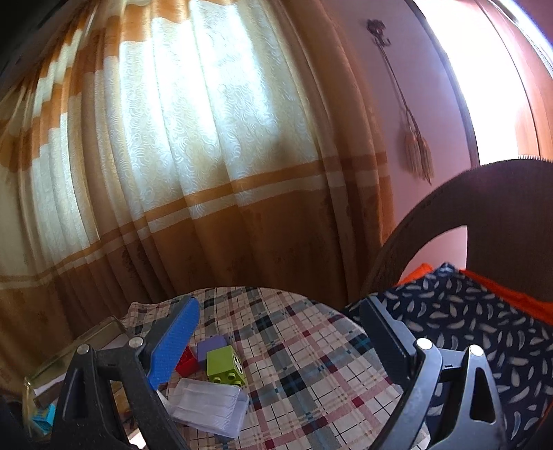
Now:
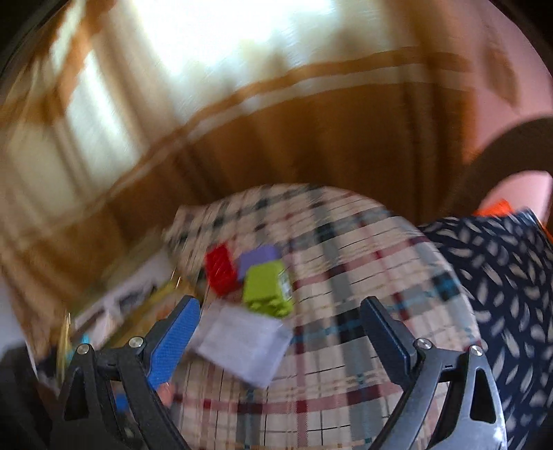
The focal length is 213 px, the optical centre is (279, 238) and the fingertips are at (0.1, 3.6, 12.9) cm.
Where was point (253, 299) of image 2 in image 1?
[214, 374]
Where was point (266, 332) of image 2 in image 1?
[230, 395]
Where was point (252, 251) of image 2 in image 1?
[206, 340]
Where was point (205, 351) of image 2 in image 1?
[179, 416]
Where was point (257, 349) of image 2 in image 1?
[225, 408]
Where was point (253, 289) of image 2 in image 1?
[213, 367]
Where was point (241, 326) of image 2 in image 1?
[207, 393]
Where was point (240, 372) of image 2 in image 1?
[214, 426]
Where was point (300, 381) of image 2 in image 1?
[263, 427]
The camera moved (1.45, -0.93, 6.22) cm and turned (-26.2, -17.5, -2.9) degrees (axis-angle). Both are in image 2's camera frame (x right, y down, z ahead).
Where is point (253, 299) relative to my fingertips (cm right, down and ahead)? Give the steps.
In image 1: (214, 374)
Lens distortion: too large to triangulate
Depth by eye ≈ 16.3 cm
Right of the camera = (x − centre x) × depth / focal length = (253 − 279) × 16.3 / 213 = -2.0 cm
Down from the camera = (y − centre y) × depth / focal length = (299 − 238) × 16.3 / 213 = 4.7 cm
From the fingertips = (right, down, depth) − fingertips = (-2.0, 4.7, 16.3) − (0.1, 3.6, 12.9) = (-2.1, 1.1, 3.4) cm
Would closing now pinch that exact spot? no
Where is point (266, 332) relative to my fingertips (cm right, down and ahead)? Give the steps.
In image 1: (230, 395)
Lens distortion: too large to triangulate
Depth by eye ≈ 14.3 cm
Right of the camera ≈ -0.9 cm
Down from the camera ≈ 6.8 cm
From the fingertips = (right, down, depth) − fingertips = (-0.9, 6.8, 14.3) − (0.1, 3.6, 12.9) = (-1.0, 3.2, 1.4) cm
Would closing now pinch that exact spot? no
